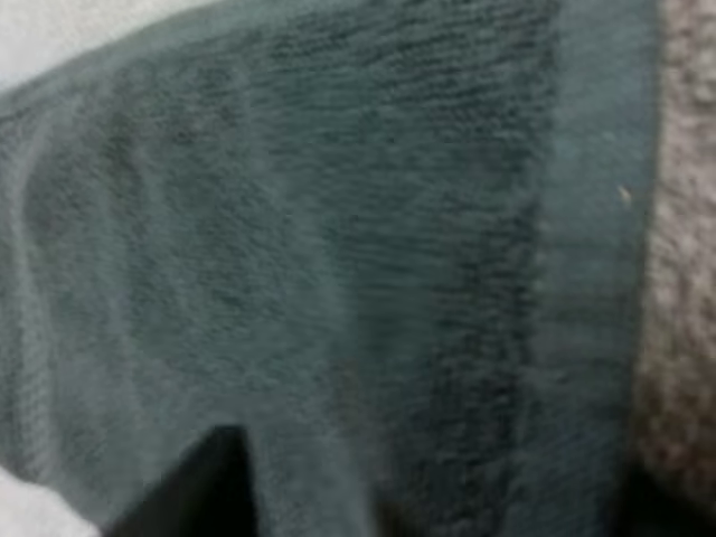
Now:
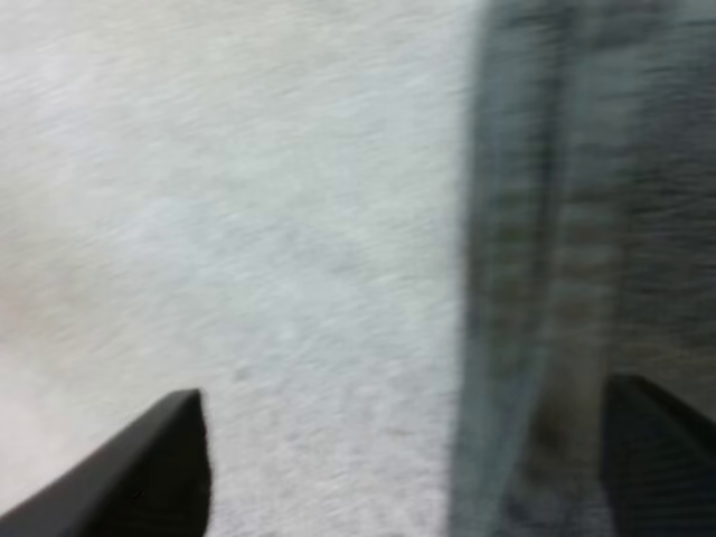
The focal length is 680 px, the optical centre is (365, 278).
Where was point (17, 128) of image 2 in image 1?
out of view
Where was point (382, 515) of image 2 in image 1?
out of view
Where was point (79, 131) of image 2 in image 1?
out of view
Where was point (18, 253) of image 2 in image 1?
out of view
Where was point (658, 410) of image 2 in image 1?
on the gripper
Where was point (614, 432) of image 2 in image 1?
on the gripper
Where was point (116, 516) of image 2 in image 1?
on the gripper
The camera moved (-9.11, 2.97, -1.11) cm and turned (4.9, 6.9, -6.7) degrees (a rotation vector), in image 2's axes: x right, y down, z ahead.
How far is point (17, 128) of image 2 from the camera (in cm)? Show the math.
Match in image 1: out of view, so can't triangulate
Estimated depth ≈ 37.0 cm
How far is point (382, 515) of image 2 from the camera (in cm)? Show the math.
Match in image 1: out of view, so can't triangulate
Estimated depth ≈ 24.3 cm
